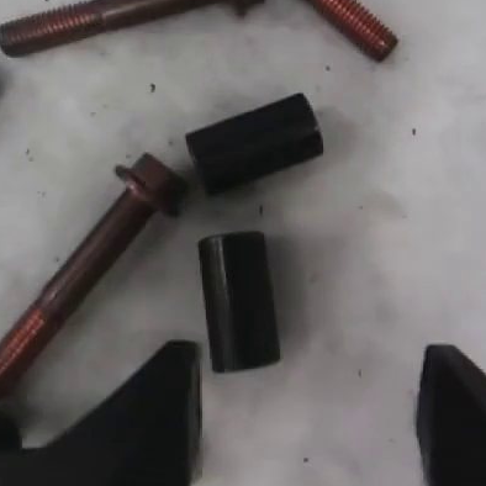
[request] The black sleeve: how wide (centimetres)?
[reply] 1.8 centimeters
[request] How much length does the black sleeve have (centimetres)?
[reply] 3.4 centimeters
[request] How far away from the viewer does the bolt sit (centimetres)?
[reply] 15.9 centimeters
